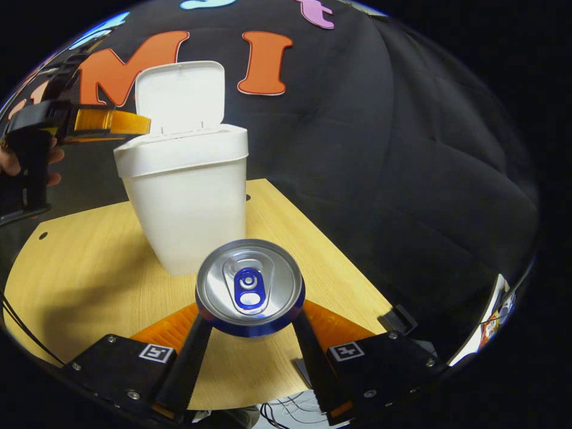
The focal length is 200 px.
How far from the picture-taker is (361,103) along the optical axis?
1.760 feet

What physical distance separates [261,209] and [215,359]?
464 mm

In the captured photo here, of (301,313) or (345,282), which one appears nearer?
(301,313)

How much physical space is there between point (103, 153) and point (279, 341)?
74.3 centimetres

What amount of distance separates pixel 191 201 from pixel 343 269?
0.35m

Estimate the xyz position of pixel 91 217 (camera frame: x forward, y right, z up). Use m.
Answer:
(0.450, -0.722, -0.007)

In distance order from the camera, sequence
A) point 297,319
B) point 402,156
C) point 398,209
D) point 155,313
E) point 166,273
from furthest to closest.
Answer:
point 398,209, point 402,156, point 166,273, point 155,313, point 297,319

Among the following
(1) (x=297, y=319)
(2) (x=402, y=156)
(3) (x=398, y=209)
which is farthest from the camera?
(3) (x=398, y=209)

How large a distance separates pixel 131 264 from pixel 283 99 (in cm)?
70.3

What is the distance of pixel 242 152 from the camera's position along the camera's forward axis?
0.854 ft

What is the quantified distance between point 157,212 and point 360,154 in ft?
2.18

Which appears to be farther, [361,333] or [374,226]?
[374,226]

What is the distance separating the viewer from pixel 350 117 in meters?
0.58

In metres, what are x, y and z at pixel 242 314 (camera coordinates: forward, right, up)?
(0.085, -0.020, -0.059)

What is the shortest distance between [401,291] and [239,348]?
2.778 ft

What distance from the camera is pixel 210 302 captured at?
8.8 centimetres

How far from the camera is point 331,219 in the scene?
825 mm

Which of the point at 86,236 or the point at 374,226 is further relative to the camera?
the point at 374,226

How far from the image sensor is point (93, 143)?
327 millimetres

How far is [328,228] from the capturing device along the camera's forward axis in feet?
2.80

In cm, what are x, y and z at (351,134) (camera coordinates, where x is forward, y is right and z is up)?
(61.4, 24.9, 32.0)

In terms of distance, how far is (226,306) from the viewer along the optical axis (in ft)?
0.29

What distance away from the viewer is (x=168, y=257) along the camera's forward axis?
305mm
